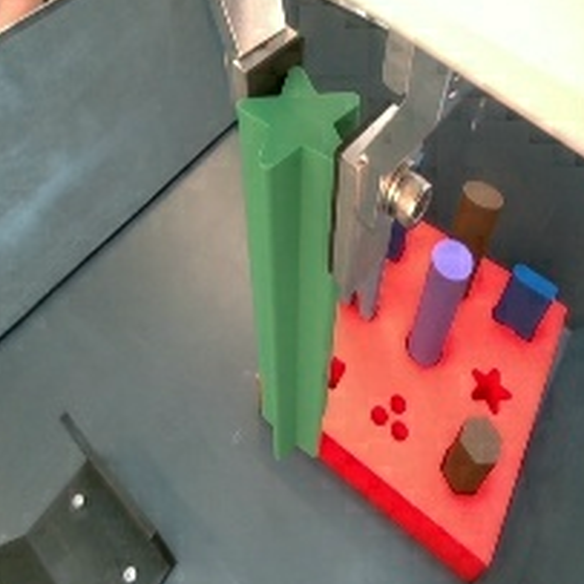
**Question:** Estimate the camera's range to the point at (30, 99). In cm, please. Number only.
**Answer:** 52.9

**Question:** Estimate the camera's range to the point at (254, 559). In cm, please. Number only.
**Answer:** 39.4

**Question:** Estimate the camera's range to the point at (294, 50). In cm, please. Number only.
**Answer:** 13.9

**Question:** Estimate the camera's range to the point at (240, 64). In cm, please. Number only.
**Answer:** 12.8

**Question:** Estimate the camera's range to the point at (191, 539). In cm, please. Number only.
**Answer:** 40.3

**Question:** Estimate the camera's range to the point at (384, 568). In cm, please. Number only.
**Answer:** 39.0

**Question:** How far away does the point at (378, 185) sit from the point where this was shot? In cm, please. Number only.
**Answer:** 10.9

